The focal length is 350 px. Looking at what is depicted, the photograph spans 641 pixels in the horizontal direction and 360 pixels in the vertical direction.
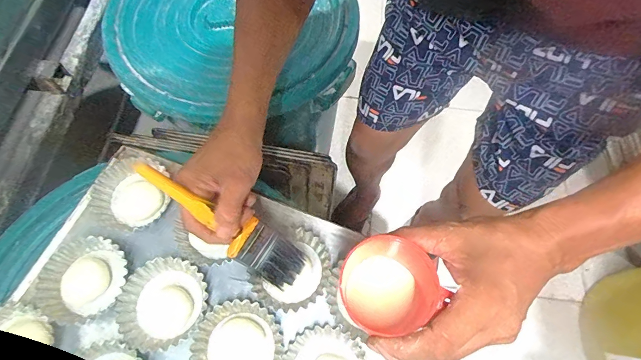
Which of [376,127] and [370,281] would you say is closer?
[370,281]

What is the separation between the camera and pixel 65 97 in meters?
0.607

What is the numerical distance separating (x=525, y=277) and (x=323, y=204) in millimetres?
494

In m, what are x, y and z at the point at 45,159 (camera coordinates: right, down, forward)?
(-0.460, -0.034, 0.581)

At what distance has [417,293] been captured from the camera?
1.002ft

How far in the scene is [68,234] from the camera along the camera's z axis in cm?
44.2

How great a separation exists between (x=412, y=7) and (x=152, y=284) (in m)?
0.479

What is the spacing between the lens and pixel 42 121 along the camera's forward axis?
1.891 feet

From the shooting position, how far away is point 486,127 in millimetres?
520

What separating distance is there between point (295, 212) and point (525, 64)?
328 millimetres

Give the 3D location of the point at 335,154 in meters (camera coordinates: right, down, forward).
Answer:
(0.046, -0.080, 1.068)

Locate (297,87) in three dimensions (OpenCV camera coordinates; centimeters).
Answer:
(-3.7, -14.9, 55.9)

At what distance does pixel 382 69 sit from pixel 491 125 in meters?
0.180

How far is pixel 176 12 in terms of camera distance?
24.42 inches

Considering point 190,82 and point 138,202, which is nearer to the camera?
point 138,202

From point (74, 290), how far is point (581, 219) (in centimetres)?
51.8

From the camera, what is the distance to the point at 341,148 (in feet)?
3.506

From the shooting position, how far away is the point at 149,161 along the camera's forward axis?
0.466 metres

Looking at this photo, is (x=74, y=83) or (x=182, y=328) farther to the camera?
(x=74, y=83)

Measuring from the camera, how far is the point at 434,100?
0.529 metres

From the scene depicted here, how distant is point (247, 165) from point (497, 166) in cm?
36.3

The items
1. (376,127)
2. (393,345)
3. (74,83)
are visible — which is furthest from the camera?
(74,83)

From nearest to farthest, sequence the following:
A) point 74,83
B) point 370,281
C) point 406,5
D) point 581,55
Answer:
point 370,281
point 581,55
point 406,5
point 74,83
